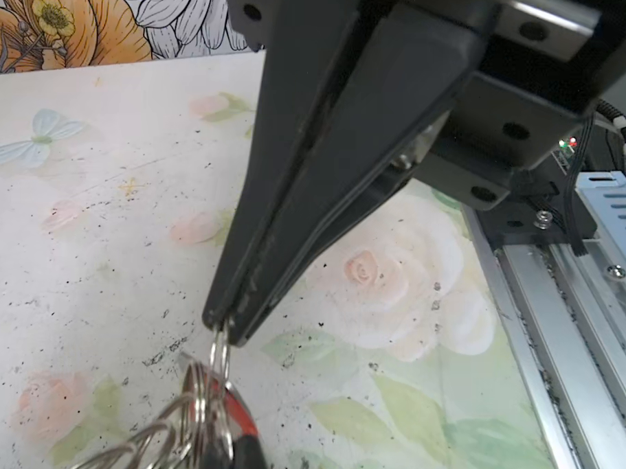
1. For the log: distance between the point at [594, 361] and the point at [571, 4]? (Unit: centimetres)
Close to 25.8 cm.
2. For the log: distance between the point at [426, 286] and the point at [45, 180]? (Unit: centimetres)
Close to 36.3 cm.
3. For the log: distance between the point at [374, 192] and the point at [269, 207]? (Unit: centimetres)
Close to 4.7 cm.
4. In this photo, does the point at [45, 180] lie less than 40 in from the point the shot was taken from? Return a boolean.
true
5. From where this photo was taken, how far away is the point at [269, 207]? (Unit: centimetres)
I'd estimate 10.2 cm.
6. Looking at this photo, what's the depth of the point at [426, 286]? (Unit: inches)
Somewhere near 13.3 in.
